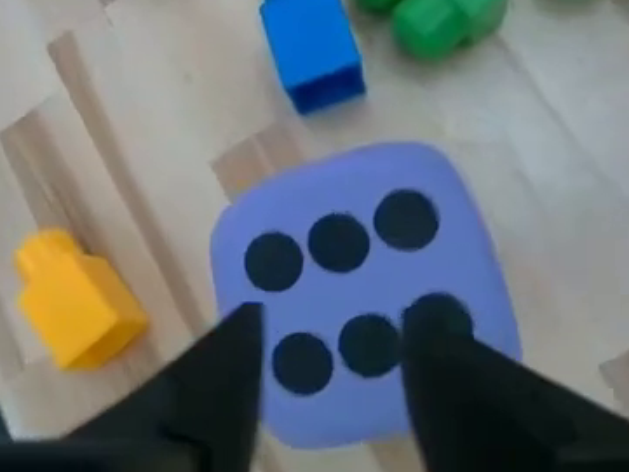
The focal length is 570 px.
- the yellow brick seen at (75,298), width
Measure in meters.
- about 0.039 meters
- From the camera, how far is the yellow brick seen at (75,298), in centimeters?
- about 22.4 centimeters
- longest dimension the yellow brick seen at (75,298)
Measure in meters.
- about 0.063 meters
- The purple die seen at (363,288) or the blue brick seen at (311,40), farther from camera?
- the blue brick
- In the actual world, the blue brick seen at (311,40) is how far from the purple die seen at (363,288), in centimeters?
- about 11.2 centimeters
